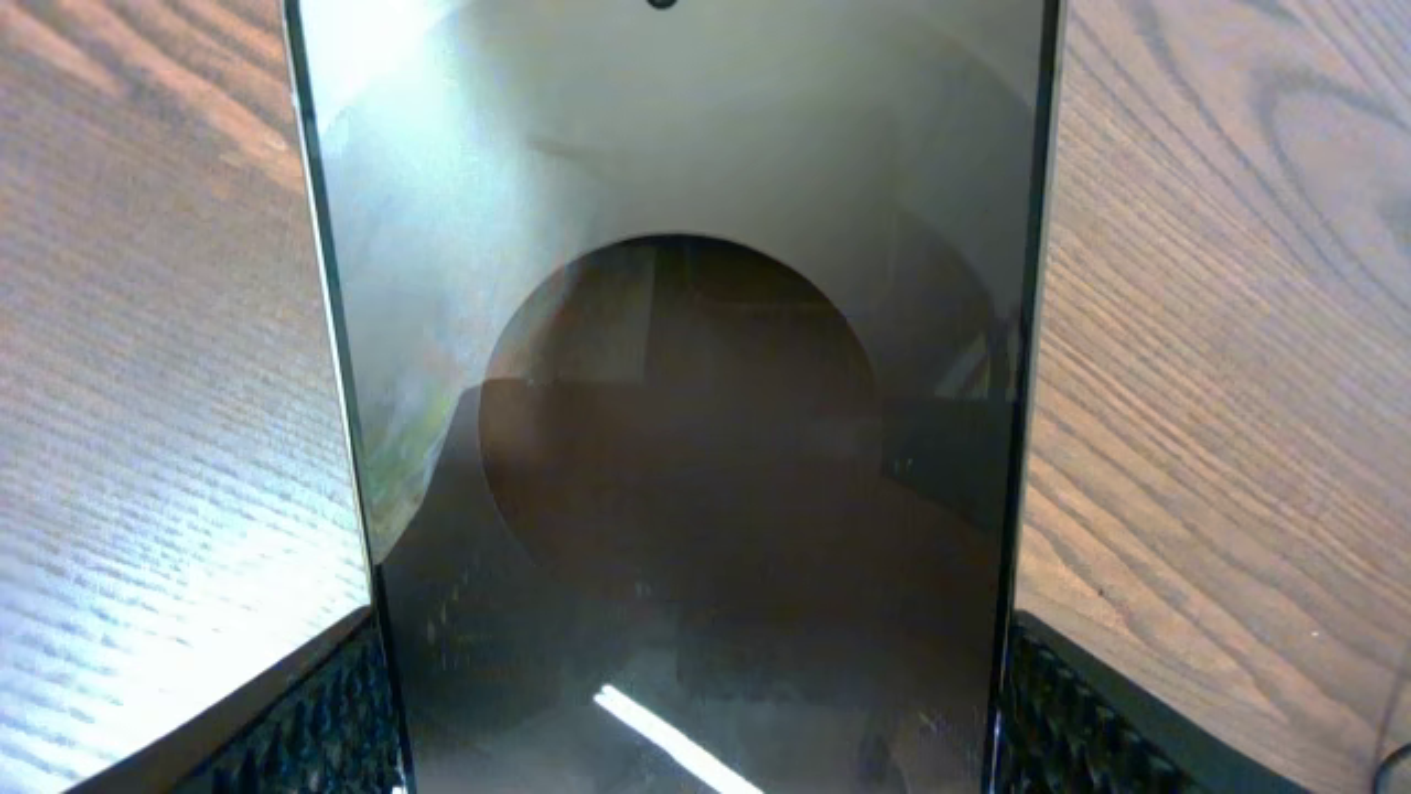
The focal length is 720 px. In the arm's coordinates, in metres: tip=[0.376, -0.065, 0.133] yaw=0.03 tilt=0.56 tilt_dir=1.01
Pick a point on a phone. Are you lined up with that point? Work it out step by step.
Phone: at (677, 208)
Spot straight below the gripper: (705, 651)
Offset right in the picture ≈ -0.010 m
Offset up in the picture ≈ 0.053 m
Picture right, in the arm's axes = (cos(yaw), sin(yaw)) = (cos(0.03), sin(0.03)) = (1.000, 0.030)
Picture up, in the arm's axes = (-sin(yaw), cos(yaw)) = (-0.030, 1.000)
Move = offset right × picture right + offset up × picture up = -0.010 × (1.000, 0.030) + 0.053 × (-0.030, 1.000) = (-0.012, 0.053) m
Target = tip + move = (0.376, -0.065) + (-0.012, 0.053) = (0.364, -0.012) m
Length of the move = √((-0.012)² + 0.053²) = 0.054 m
Lined up (within 0.02 m)? 0.054 ≥ 0.02, so no
